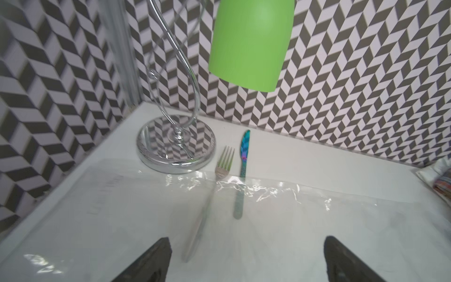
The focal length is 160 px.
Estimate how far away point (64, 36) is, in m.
0.26
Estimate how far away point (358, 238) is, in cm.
28.5
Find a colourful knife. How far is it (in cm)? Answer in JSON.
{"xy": [245, 141], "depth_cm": 39.7}
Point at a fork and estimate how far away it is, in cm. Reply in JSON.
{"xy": [224, 162], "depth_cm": 34.5}
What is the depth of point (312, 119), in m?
0.45
